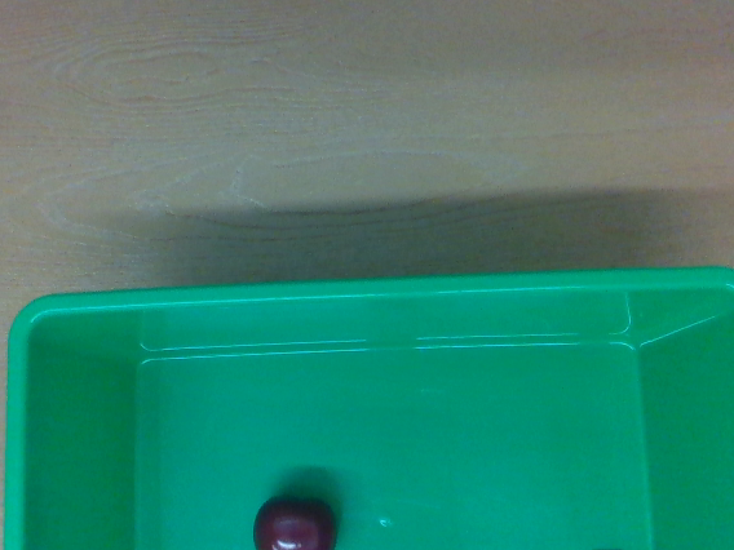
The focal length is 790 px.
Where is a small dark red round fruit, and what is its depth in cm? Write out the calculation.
Position in the image: (293, 537)
Endpoints: (253, 539), (335, 539)
Size in pixels = 335 - 253 = 82 px
True size: about 4.8 cm
Distance from the camera = focal length * true size / size in pixels = 790 * 4.8 / 82 = 46.2 cm
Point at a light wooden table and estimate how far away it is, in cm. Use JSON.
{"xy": [295, 111], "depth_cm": 54.7}
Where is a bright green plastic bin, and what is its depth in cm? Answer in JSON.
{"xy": [75, 344], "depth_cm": 45.4}
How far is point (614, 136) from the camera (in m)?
0.527
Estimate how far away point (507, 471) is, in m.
0.502
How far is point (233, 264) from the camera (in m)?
0.541
